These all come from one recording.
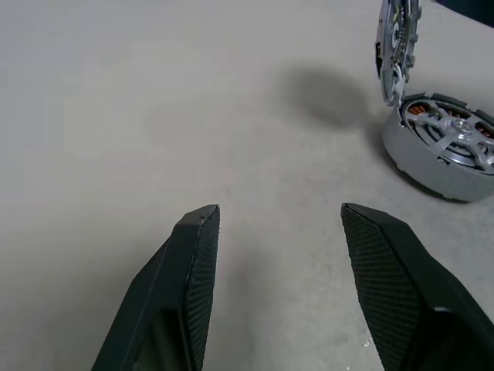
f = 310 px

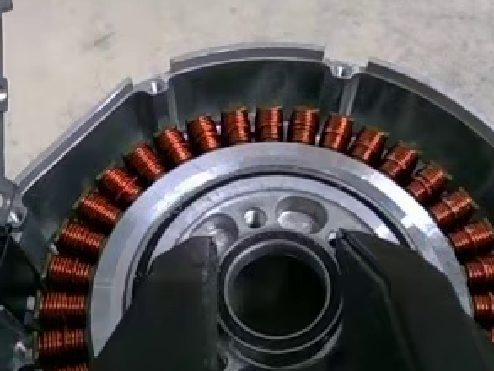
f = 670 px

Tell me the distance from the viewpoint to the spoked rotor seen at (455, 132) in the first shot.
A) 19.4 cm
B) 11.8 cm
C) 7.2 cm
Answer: A
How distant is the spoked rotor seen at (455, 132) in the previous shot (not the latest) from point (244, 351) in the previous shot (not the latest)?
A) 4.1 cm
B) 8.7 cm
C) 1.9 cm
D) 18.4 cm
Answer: D
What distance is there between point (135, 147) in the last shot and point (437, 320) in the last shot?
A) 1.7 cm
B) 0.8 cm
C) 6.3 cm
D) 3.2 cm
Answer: C
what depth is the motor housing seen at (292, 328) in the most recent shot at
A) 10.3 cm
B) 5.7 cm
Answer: A
